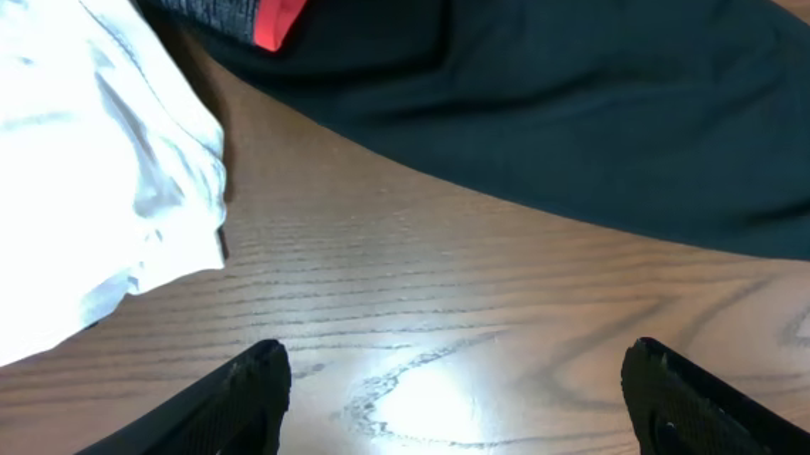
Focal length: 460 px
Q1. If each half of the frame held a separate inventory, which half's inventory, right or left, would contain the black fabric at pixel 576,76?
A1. right

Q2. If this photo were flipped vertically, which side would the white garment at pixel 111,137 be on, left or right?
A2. left

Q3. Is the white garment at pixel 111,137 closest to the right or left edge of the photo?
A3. left

